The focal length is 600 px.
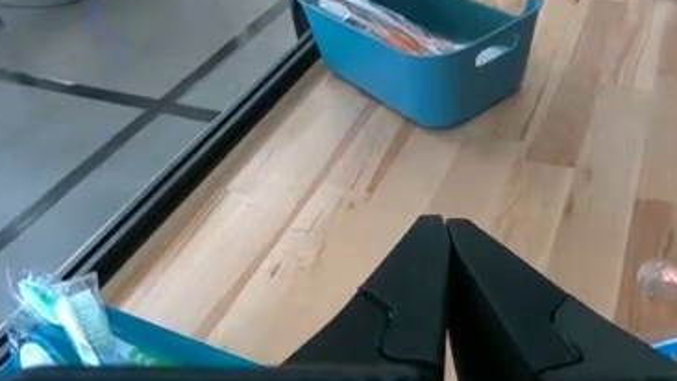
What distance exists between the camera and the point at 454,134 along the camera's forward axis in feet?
1.589

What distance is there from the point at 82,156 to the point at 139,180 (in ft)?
1.025

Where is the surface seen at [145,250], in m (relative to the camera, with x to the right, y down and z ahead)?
(-0.137, 0.042, 0.445)

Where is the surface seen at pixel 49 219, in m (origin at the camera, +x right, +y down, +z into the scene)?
(-0.870, 0.083, 1.895)

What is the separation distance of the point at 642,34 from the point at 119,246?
19.79 inches

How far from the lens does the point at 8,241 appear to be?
184.4 cm

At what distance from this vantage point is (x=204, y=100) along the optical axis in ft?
7.483

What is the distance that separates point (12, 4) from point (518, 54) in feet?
11.888

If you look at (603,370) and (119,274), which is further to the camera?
(119,274)

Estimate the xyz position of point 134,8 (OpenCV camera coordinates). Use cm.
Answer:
(-104.2, -93.8, 310.4)

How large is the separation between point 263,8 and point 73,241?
1529 mm

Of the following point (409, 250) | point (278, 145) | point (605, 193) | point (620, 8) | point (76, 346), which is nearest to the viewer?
point (409, 250)

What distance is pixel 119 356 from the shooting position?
29.5 cm

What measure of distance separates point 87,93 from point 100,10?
2.934 ft

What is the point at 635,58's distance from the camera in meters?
0.524

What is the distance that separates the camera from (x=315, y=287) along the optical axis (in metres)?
0.391

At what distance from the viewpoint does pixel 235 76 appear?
2.384 metres

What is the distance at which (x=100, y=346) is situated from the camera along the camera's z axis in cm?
29.1

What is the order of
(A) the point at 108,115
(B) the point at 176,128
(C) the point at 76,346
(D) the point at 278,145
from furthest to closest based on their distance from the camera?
(A) the point at 108,115 → (B) the point at 176,128 → (D) the point at 278,145 → (C) the point at 76,346

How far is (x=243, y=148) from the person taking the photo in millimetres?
518

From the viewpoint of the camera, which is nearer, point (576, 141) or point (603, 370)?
point (603, 370)

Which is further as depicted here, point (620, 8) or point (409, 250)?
point (620, 8)

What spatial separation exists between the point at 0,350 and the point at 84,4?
3.279m
